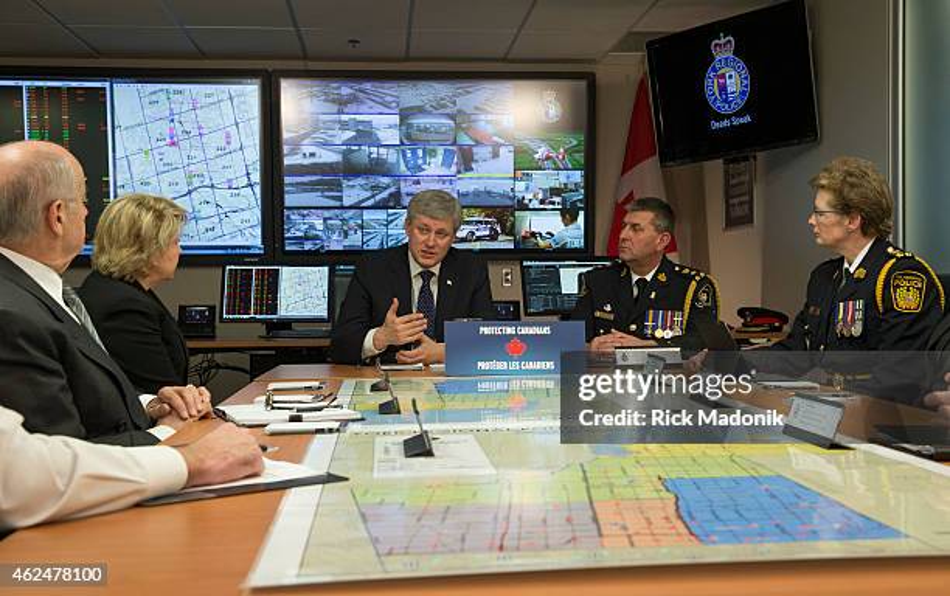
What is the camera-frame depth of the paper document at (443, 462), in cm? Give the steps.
Edges: (372, 466), (492, 463)
Physical size parallel to the image plane ~ 17.1 cm
Size in the image = sqrt((492 - 372)**2 + (466 - 463)**2) = 120 px
Focal length ~ 920 px
Depth = focal length * physical size / size in the image = 920 * 17.1 / 120 = 131.1 cm
